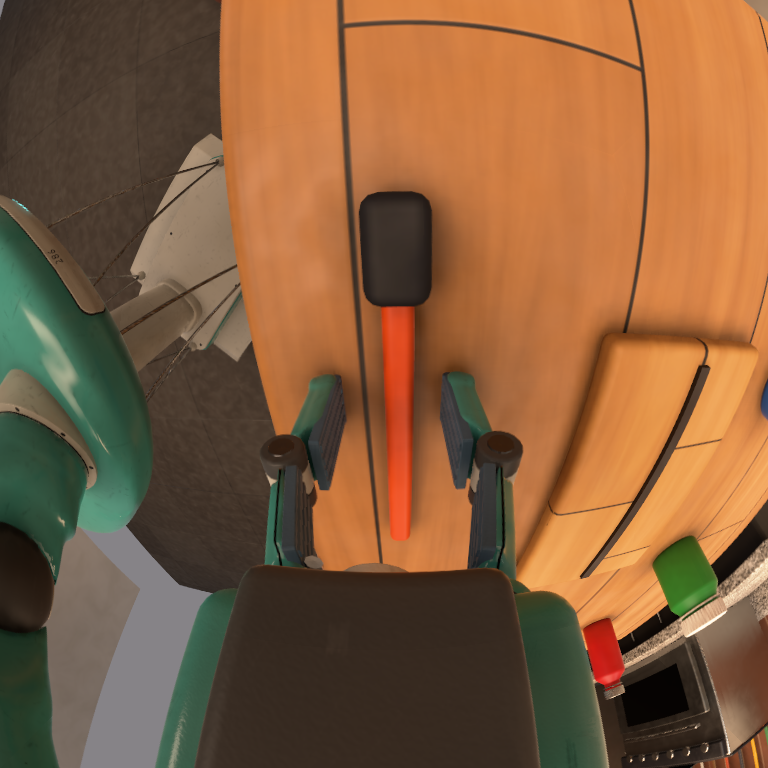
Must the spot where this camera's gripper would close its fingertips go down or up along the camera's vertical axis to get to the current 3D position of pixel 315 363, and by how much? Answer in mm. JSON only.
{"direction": "up", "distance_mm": 21}

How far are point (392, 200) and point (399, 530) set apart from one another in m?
0.17

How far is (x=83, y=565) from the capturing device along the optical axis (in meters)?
2.10

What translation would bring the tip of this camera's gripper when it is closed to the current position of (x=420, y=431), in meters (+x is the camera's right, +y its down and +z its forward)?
(0.014, 0.009, 0.022)

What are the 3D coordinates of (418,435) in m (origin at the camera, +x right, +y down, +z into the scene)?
(0.016, 0.024, 0.159)

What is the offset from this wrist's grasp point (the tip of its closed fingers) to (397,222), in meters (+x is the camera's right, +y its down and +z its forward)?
(0.001, -0.059, -0.047)

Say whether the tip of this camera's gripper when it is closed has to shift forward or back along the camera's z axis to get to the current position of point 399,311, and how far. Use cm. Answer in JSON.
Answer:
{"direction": "back", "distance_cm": 2.0}

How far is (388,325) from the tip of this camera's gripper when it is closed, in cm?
3.8

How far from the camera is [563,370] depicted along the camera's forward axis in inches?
5.45

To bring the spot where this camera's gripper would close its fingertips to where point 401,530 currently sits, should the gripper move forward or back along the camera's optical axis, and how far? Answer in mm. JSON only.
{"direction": "forward", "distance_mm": 45}

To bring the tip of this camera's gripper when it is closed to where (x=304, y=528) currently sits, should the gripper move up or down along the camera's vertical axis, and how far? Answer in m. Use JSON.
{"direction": "down", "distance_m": 0.027}

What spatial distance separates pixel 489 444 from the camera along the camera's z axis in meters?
0.10

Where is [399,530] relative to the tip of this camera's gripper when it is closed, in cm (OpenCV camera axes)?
(0.6, 7.1, 4.5)

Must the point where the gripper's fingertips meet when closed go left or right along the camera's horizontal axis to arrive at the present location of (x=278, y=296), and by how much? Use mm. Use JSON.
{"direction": "left", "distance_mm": 45}

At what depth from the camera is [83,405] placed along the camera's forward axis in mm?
226

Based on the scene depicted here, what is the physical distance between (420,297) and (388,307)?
0.055 ft

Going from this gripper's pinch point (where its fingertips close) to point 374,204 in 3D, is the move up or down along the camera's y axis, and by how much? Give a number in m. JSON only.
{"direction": "up", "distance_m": 0.064}

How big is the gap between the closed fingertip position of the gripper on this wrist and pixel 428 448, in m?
0.04

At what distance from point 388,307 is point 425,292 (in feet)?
0.06

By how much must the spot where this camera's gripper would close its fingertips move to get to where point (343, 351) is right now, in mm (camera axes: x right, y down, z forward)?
(-20, -26, 1)
